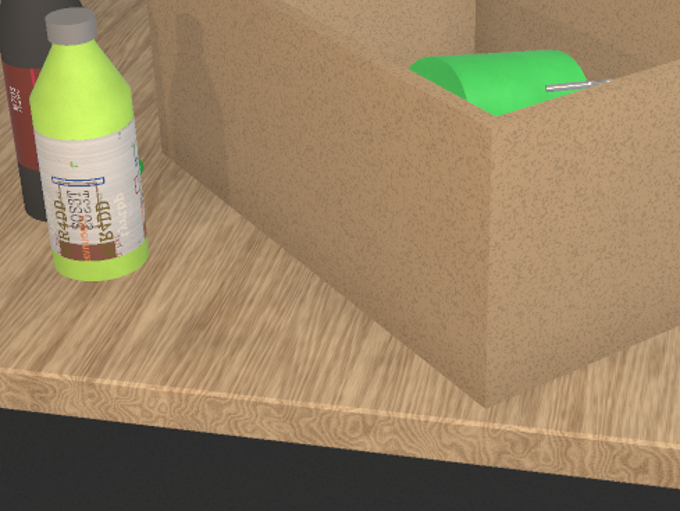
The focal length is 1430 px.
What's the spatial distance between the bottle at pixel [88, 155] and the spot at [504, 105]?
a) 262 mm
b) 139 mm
a)
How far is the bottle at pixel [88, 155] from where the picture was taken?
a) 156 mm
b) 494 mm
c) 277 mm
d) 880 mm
d)
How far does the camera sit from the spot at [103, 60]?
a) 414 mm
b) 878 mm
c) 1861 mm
b)
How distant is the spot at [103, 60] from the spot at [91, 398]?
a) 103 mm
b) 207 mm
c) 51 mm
b)
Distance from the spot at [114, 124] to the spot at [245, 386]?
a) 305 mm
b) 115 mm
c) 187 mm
c)
